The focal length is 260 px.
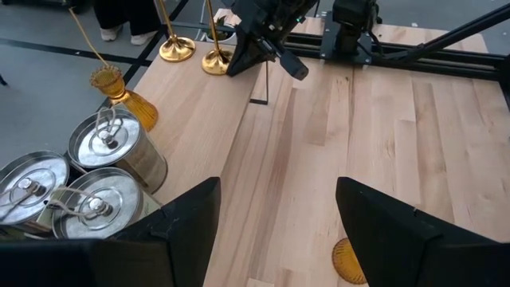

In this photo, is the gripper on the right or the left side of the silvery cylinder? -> Right.
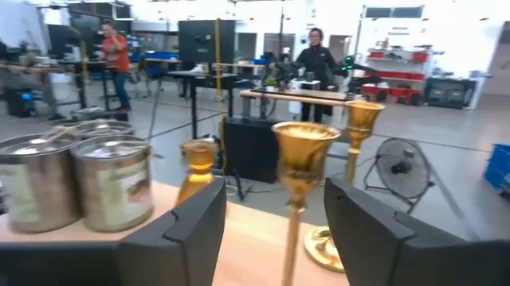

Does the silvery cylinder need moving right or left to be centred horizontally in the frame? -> Right.
